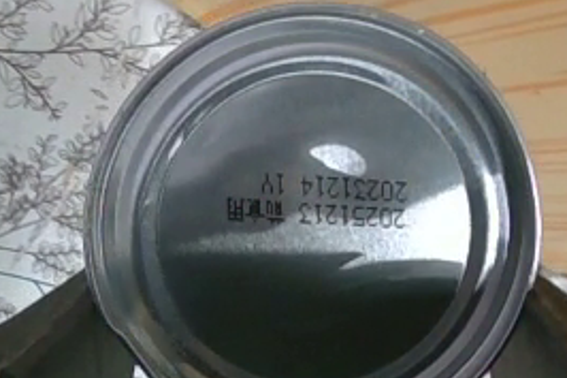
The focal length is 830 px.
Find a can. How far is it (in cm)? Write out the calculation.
Location: (314, 221)
Opposite edges: (137, 355), (496, 94)
Span in the image = sqrt((496 - 137)^2 + (355 - 94)^2) = 444 px
Actual span: about 6.3 cm
Distance from the camera = focal length * actual span / span in the image = 830 * 6.3 / 444 = 11.8 cm
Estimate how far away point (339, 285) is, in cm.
11.7
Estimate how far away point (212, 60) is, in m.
0.114
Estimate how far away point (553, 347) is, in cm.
10.3
